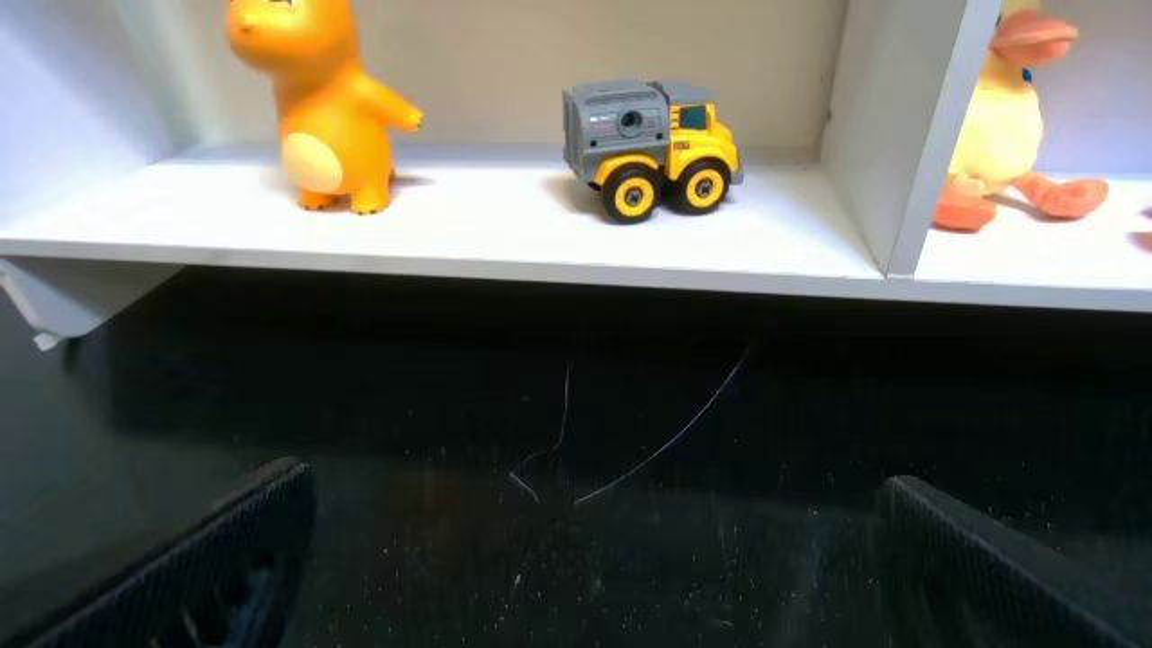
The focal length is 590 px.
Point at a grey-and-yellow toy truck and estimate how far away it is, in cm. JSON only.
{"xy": [650, 146], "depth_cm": 31.7}
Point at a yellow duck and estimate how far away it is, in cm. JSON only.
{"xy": [1001, 134], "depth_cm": 31.0}
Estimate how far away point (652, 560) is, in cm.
25.6
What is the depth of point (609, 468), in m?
0.302
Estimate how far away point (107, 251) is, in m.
0.351
